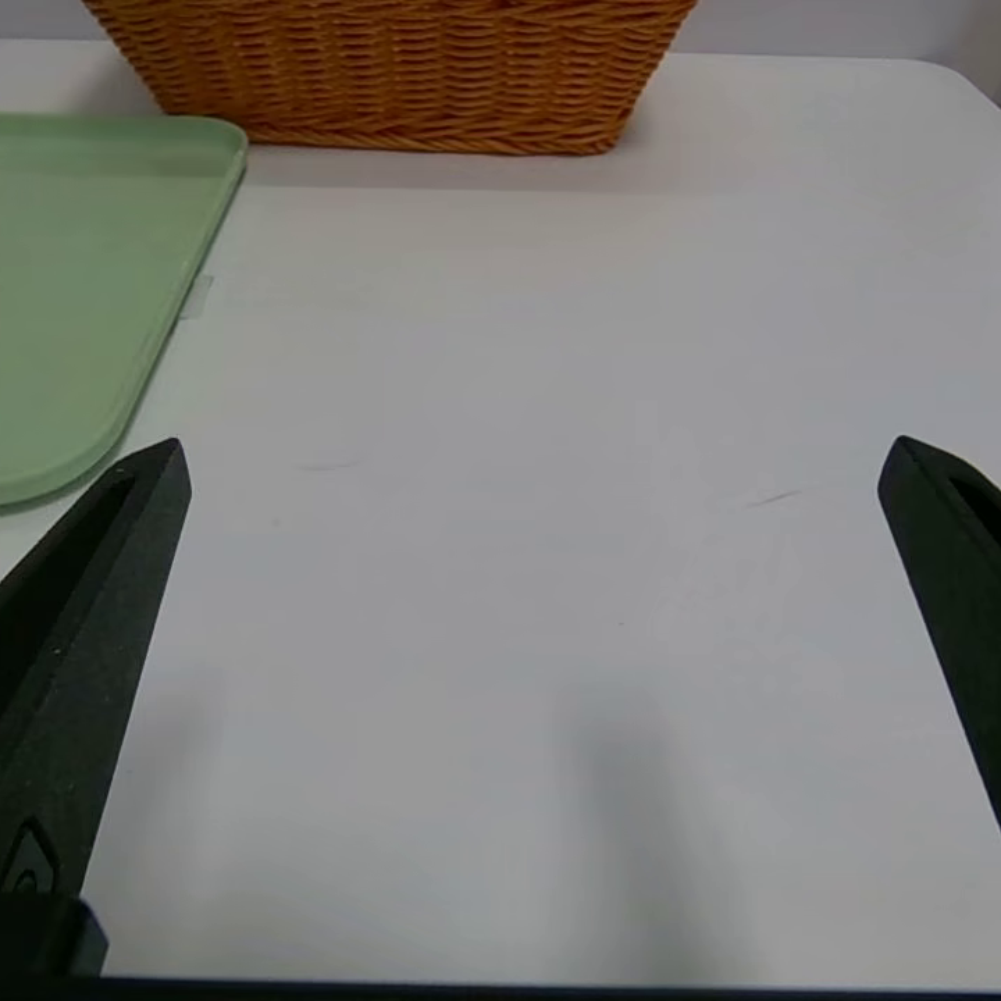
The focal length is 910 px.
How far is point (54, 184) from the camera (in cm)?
39.6
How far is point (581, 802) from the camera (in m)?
0.187
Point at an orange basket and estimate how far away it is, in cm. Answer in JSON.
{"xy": [387, 74], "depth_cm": 41.2}
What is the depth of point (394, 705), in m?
0.204
